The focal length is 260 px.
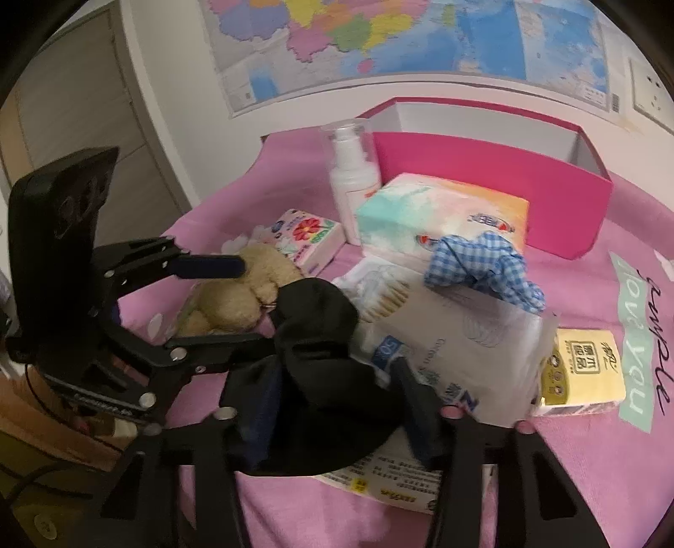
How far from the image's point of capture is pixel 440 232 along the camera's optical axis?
0.498 feet

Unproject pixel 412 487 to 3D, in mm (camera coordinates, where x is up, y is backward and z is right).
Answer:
(-87, -90, 33)

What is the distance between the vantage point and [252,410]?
74 mm

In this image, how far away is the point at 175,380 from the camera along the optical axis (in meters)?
0.09

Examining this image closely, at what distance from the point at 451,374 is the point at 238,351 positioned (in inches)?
4.16

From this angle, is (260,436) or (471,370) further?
(471,370)

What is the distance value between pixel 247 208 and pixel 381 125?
228mm

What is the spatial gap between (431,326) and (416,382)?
0.170 feet

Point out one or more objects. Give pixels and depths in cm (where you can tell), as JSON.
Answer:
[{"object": "yellow tissue pack", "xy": [585, 366]}, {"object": "cotton-pad bag", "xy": [455, 329], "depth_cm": 12.8}]

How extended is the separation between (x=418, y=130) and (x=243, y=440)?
0.42 meters

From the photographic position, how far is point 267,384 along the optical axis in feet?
0.29

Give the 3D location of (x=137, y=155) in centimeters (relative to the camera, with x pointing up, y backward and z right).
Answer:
(68.1, -84.6, -98.2)

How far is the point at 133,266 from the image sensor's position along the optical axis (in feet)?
0.44

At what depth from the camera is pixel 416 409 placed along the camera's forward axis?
0.08m

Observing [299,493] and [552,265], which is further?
[552,265]

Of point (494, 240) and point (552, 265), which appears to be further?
point (552, 265)

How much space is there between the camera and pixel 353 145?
0.591 feet

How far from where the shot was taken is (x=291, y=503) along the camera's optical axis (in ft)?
0.34
